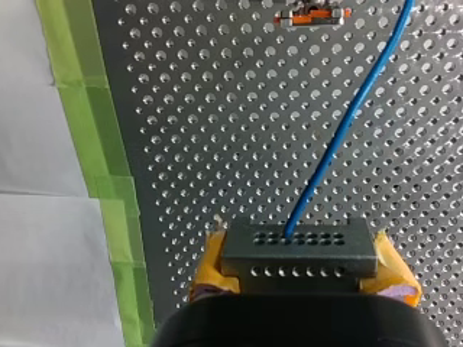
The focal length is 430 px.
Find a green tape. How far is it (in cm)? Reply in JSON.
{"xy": [68, 18], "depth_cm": 38.8}
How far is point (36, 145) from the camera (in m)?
0.443
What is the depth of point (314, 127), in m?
0.422
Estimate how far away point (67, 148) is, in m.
0.442
